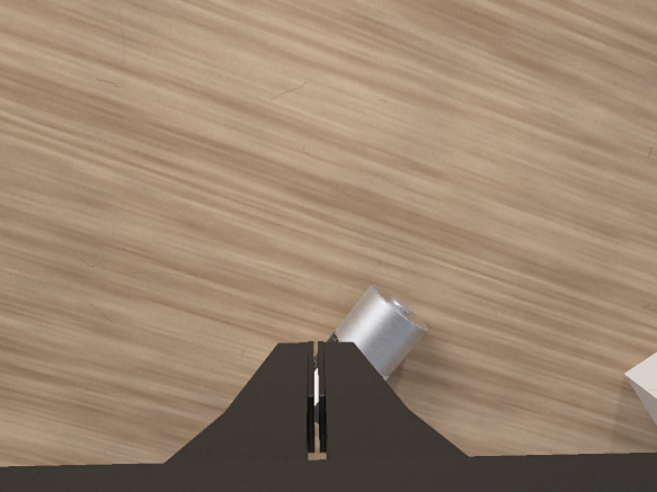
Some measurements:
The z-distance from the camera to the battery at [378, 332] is 18.9 cm.
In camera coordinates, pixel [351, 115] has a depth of 19.6 cm.
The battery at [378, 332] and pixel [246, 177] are 7.3 cm apart.
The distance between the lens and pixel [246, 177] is 19.9 cm.
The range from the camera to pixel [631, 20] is 19.6 cm.
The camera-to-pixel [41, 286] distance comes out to 20.3 cm.
